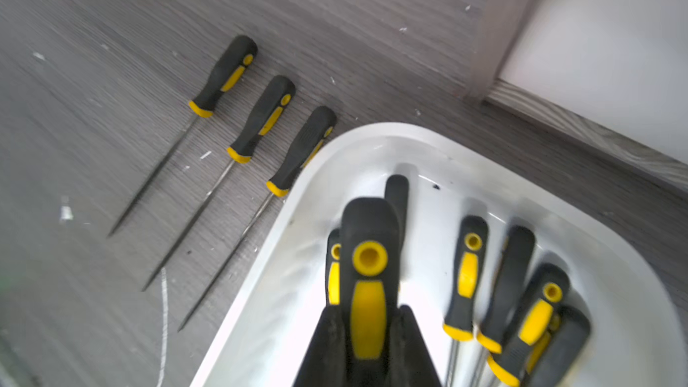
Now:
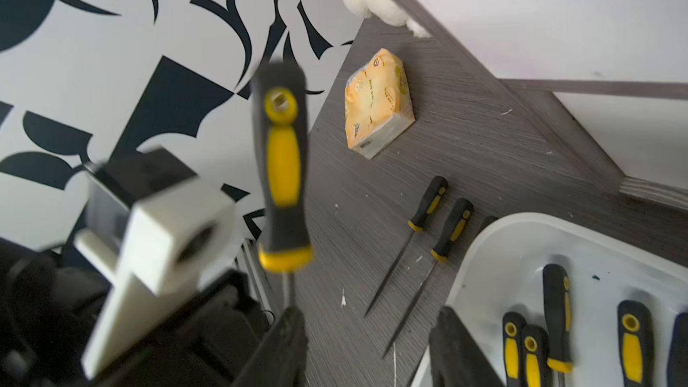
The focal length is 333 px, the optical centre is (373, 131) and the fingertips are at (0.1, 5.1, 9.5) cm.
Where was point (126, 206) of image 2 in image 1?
out of view
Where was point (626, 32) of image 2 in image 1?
out of view
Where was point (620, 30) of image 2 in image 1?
out of view
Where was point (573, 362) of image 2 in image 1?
[402, 277]
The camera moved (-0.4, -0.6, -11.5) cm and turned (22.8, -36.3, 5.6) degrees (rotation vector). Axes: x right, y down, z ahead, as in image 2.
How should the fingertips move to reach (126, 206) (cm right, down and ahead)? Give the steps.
Match in image 1: out of view, so can't triangulate
Depth ~ 11.7 cm
Right of the camera = (x - centre x) * depth / focal length = (126 - 373) * 11.7 / 333 = -8.7 cm
Down from the camera = (y - centre y) * depth / focal length = (206 - 131) * 11.7 / 333 = 2.6 cm
From the fingertips = (right, down, depth) - fingertips = (-8.7, 2.6, 11.7) - (0.1, 5.1, 9.5) = (-8.8, -2.5, 2.2) cm
Between the fingers? no
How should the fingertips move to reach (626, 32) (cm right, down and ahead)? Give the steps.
Match in image 1: out of view, so can't triangulate
Depth ~ 8.5 cm
Right of the camera = (x - centre x) * depth / focal length = (626 - 373) * 8.5 / 333 = 6.5 cm
Down from the camera = (y - centre y) * depth / focal length = (32 - 131) * 8.5 / 333 = -2.5 cm
From the fingertips = (right, down, depth) - fingertips = (6.5, -2.5, 8.5) - (0.1, 5.1, 9.5) = (6.4, -7.6, -1.0) cm
Between the fingers? no
